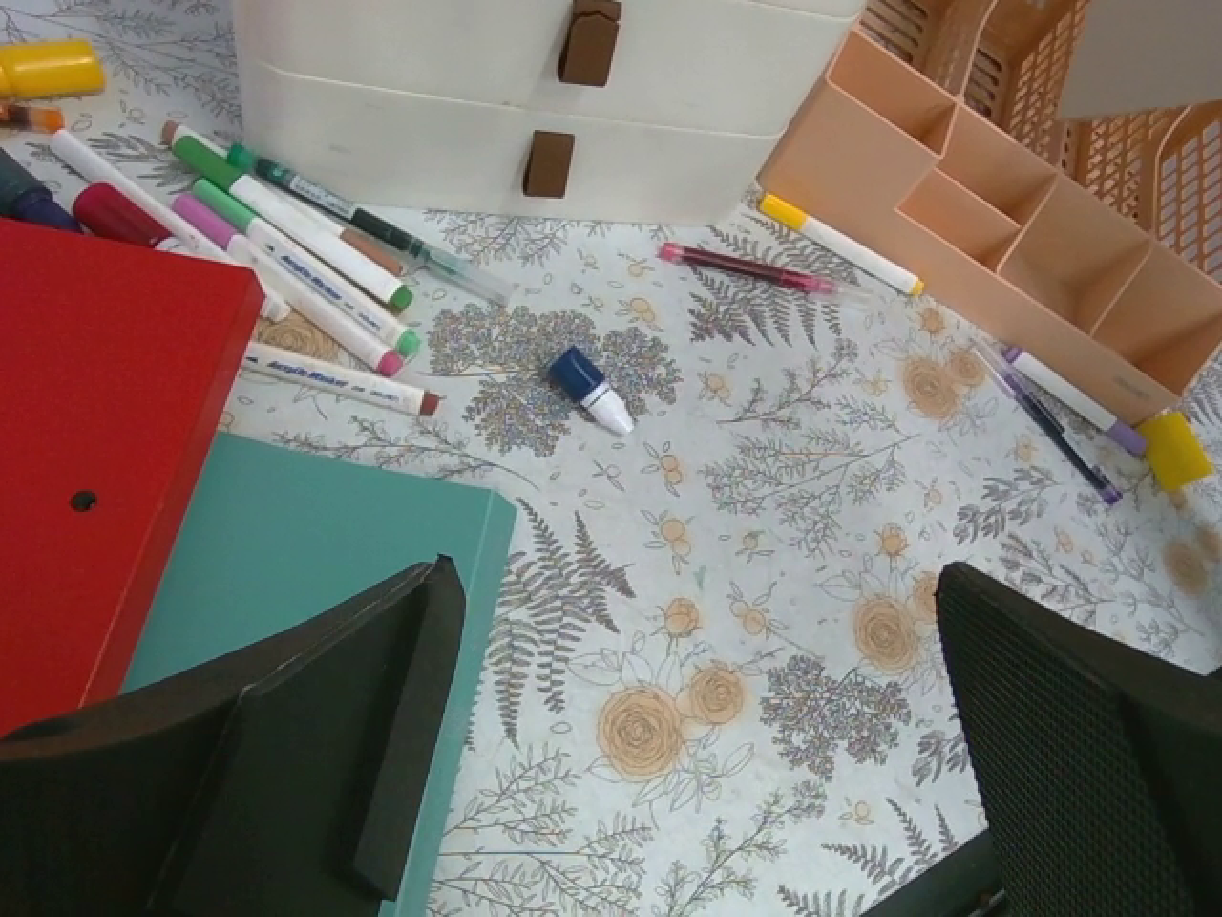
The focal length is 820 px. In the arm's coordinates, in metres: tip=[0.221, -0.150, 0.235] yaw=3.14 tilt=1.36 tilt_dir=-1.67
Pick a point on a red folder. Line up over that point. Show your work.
Red folder: at (69, 335)
Going straight down, the gripper lands at: (482, 740)
Error right in the picture ≈ -0.175 m
Error up in the picture ≈ 0.133 m
Picture right, in the arm's axes = (cos(yaw), sin(yaw)) = (cos(3.14), sin(3.14)) = (-1.000, 0.002)
Picture up, in the arm's axes = (-sin(yaw), cos(yaw)) = (-0.002, -1.000)
Move = error right * picture right + error up * picture up = -0.175 * (-1.000, 0.002) + 0.133 * (-0.002, -1.000) = (0.175, -0.133) m
Target = tip + move = (0.221, -0.150) + (0.175, -0.133) = (0.396, -0.283) m
Length of the move = sqrt(0.175^2 + (-0.133)^2) = 0.220 m
Lined up before the move (within 0.02 m)? 0.220 >= 0.02, so no
